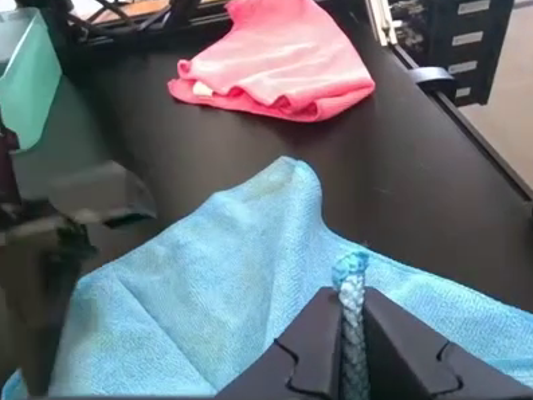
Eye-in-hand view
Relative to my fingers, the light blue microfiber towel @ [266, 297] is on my left.
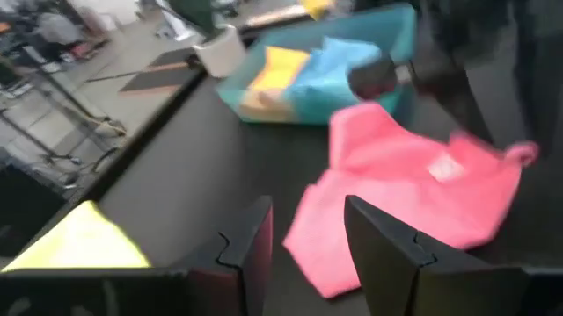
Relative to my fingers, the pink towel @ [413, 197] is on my right.
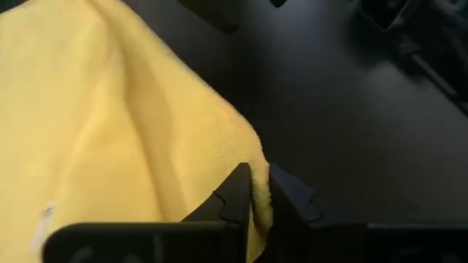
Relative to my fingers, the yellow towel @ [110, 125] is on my left.
